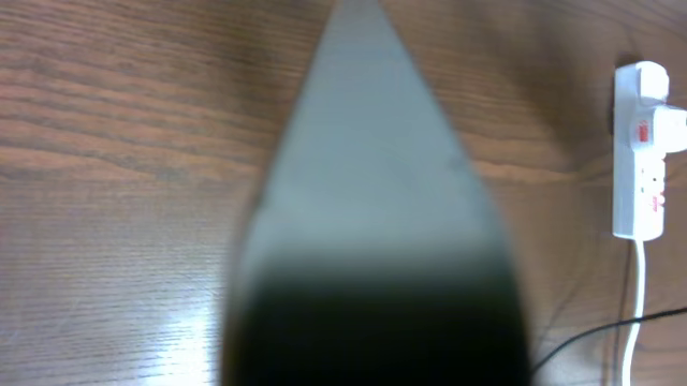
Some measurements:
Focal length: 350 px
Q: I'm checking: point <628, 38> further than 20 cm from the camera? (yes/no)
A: yes
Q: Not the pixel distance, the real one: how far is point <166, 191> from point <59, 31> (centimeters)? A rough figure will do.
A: Close to 12 cm.
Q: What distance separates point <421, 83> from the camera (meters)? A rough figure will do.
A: Point <421, 83> sits about 0.32 m away.
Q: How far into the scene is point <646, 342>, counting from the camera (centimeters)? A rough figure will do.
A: The camera is 45 cm from point <646, 342>.
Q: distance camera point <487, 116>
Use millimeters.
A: Looks like 349 mm.
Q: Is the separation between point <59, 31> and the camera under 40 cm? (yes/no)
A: yes
